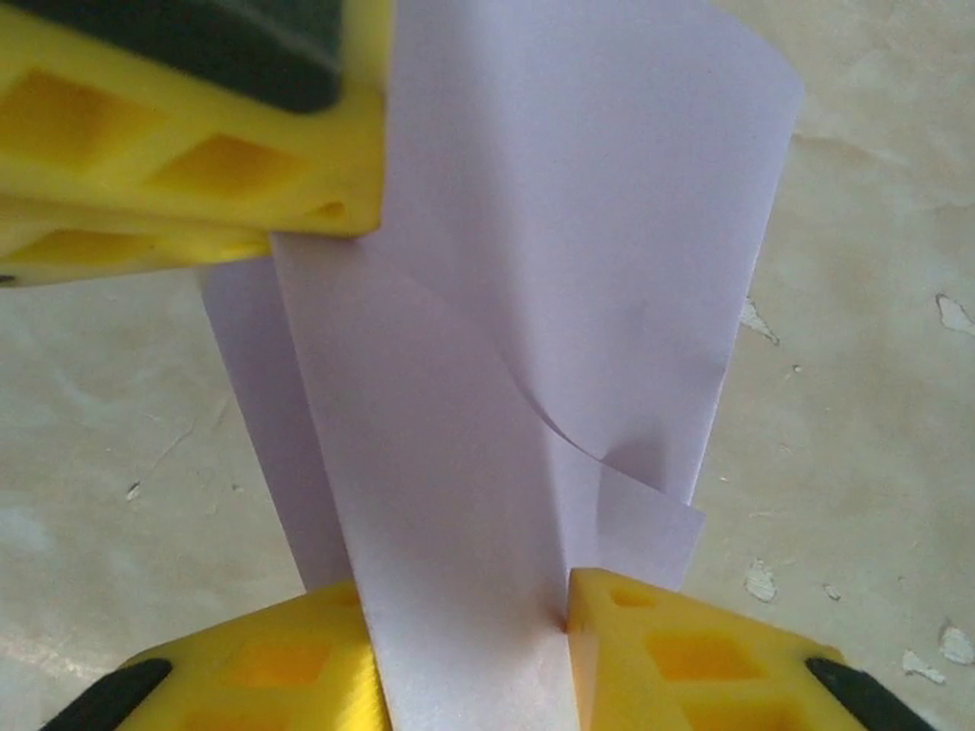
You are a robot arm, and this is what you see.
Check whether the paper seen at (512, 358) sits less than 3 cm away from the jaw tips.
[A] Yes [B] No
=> [B]
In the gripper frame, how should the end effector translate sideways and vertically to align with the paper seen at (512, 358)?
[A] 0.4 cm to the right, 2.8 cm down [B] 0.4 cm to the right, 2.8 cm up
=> [B]
